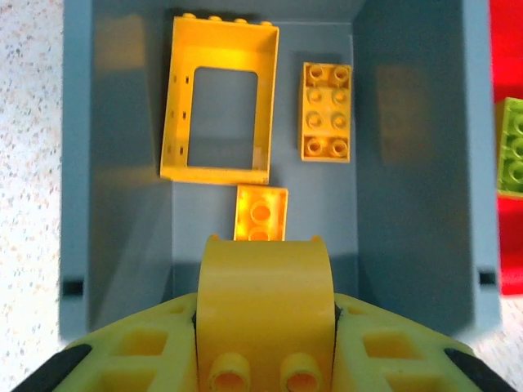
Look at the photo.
the yellow eight-stud brick at 327,109 width: 33 millimeters
distant one of the small orange-yellow brick at 261,214, the yellow rounded plastic brick at 265,286: The small orange-yellow brick
the yellow eight-stud brick at 327,109 tip-to-tip length: 65 millimeters
Distance (the yellow eight-stud brick at 327,109, the gray open-top plastic bin at 408,163): 73 millimeters
